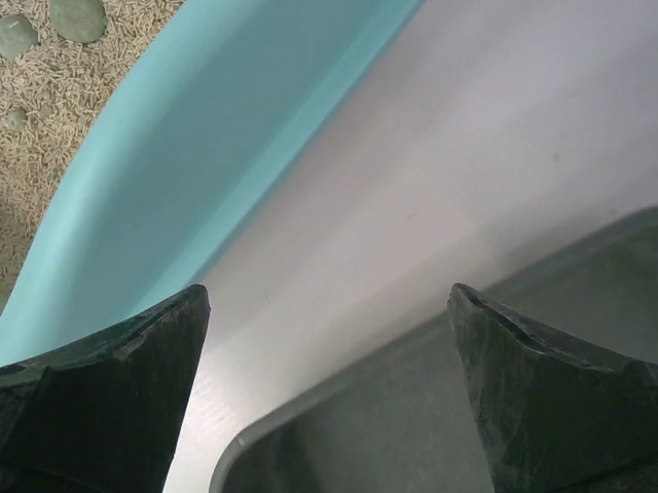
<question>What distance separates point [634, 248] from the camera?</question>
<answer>24.8 cm</answer>
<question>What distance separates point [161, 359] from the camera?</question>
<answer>10.7 cm</answer>
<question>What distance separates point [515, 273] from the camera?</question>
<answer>26.3 cm</answer>
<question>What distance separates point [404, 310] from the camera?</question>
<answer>27.5 cm</answer>
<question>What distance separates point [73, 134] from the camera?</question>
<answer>28.1 cm</answer>
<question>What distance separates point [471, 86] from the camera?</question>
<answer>26.2 cm</answer>
